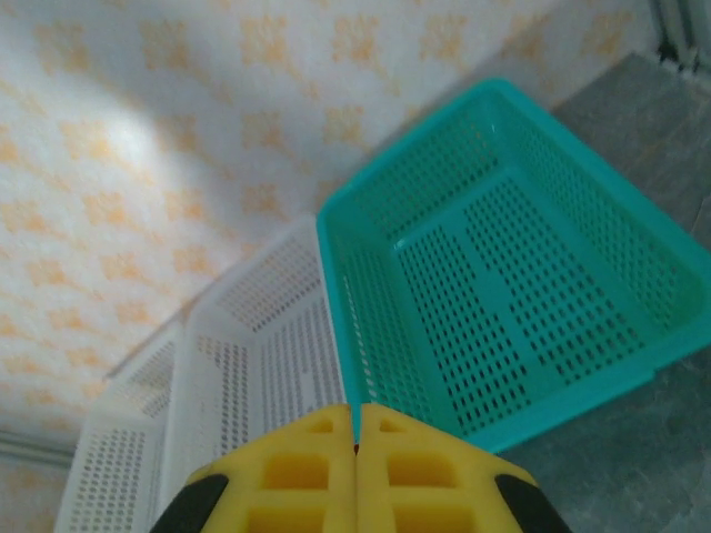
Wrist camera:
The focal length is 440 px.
Distance from camera: which is greater, the surface at 84,432 or the surface at 188,142? Answer: The farther one is the surface at 84,432.
Distance from camera: which is greater, the surface at 633,121 or the surface at 344,422? Answer: The farther one is the surface at 633,121.
Distance from camera: which is greater, the surface at 652,143 or the surface at 466,174? Answer: The farther one is the surface at 466,174.
How far into the scene is the surface at 509,228, counting from the camera? Answer: The surface at 509,228 sits about 0.473 meters away.
Give me the direct distance from the surface at 466,174 to the surface at 652,143. Answer: Looks like 0.189 meters.
If I drew a straight line from the surface at 84,432 to the surface at 344,422, how long would it be? Answer: My estimate is 0.773 meters.
